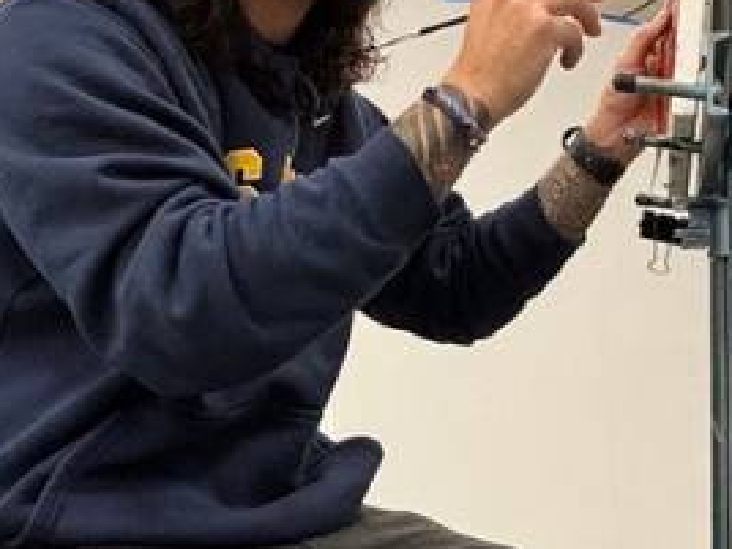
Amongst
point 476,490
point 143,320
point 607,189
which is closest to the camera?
point 143,320

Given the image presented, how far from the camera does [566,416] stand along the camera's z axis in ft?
7.50

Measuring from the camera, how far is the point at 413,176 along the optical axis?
0.65 m

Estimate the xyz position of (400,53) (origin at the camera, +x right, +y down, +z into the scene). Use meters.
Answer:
(0.07, -0.47, 2.18)

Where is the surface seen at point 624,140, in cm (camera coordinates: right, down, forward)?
(23, -12, 94)

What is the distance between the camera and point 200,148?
74 cm

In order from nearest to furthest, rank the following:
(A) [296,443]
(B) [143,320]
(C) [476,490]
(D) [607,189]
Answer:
(B) [143,320] → (A) [296,443] → (D) [607,189] → (C) [476,490]

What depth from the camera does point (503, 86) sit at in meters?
0.74

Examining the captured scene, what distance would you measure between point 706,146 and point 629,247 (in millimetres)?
1689

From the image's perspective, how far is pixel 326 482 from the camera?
84 cm

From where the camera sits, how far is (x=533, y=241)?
1.01m

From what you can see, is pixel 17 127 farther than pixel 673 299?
No

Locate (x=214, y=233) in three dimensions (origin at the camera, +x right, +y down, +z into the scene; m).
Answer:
(-0.09, -0.03, 0.64)

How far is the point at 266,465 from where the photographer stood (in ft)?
2.63

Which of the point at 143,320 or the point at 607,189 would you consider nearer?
the point at 143,320

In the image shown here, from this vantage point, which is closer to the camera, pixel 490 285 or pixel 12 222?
pixel 12 222

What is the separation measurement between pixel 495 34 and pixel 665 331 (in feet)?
5.76

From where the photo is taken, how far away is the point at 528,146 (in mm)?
2291

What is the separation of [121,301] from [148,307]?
24 mm

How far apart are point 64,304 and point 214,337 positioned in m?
0.18

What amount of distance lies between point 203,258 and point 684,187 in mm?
355

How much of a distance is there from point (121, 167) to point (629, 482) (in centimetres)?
187

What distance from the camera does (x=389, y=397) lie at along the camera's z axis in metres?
2.16
